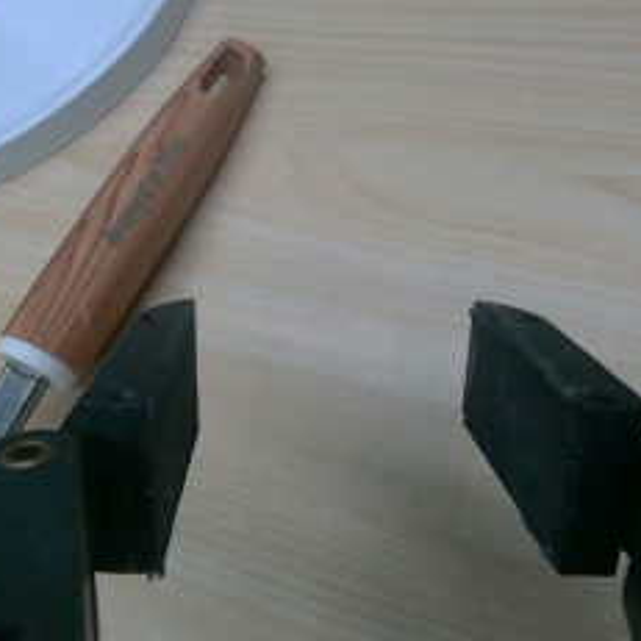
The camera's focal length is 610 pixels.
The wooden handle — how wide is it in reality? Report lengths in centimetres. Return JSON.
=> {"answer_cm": 2.2}
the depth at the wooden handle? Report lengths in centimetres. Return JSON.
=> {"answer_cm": 14.7}
